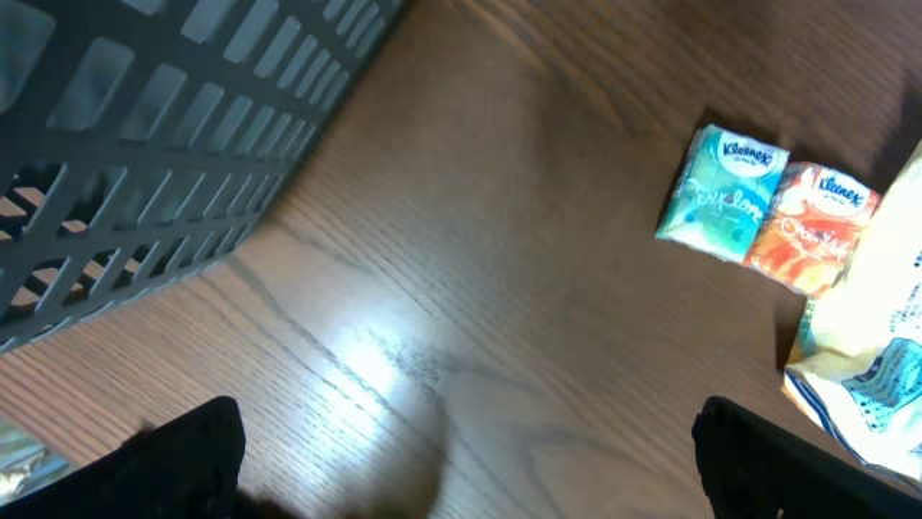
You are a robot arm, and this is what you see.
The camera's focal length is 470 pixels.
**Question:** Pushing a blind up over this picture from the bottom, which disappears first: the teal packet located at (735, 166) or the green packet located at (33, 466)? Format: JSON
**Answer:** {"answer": "the green packet"}

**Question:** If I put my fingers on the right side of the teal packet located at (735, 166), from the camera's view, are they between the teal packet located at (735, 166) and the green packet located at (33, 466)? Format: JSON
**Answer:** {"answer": "no"}

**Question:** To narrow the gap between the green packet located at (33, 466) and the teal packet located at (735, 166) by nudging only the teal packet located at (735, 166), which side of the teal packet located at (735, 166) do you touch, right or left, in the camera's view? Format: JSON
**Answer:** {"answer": "right"}

